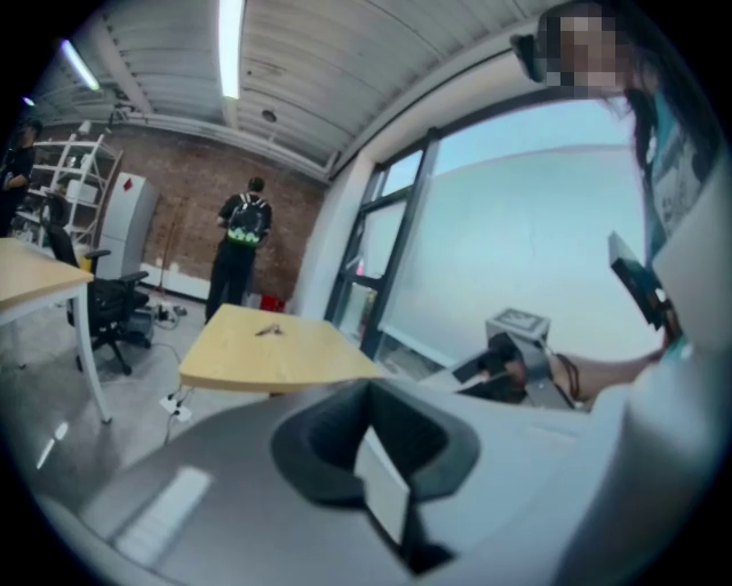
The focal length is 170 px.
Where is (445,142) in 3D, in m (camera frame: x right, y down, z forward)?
(0.697, -1.360, 1.176)

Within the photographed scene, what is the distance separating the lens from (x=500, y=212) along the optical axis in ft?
2.535

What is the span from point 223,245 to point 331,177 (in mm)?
2191

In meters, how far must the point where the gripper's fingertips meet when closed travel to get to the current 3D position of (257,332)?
0.689

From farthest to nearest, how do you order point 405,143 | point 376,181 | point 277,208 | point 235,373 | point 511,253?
1. point 277,208
2. point 376,181
3. point 405,143
4. point 511,253
5. point 235,373

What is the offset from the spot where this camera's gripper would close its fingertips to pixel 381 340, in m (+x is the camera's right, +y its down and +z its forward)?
(0.097, 0.313, 1.200)

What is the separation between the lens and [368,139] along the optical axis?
68.34 inches

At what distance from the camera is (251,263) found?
174.3 centimetres

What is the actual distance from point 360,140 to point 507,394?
8.503 ft

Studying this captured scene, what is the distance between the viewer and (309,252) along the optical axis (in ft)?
8.563

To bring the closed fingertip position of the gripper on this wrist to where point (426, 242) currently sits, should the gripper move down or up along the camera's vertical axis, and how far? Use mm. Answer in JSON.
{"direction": "up", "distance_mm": 431}

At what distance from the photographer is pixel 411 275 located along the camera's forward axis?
1.254m

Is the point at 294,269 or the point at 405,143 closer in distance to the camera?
the point at 405,143

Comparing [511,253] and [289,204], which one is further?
[289,204]

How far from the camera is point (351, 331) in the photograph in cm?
195.6

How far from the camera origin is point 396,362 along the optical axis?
1250 millimetres

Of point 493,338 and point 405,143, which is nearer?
point 493,338

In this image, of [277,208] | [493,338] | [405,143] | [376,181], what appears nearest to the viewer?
[493,338]

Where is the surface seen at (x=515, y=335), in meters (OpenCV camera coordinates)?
(0.162, 0.047, 0.153)

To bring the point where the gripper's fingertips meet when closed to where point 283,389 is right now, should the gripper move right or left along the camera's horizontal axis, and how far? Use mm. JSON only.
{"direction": "left", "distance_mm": 235}

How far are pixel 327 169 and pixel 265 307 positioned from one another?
7.445ft

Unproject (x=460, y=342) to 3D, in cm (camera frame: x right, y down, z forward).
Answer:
(50.7, 27.1, 86.0)

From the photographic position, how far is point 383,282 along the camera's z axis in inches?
49.98

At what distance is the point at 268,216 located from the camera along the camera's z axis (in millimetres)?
1713

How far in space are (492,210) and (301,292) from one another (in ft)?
7.617

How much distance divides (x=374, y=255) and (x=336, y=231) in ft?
1.913

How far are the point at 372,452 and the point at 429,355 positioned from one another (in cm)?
61.1
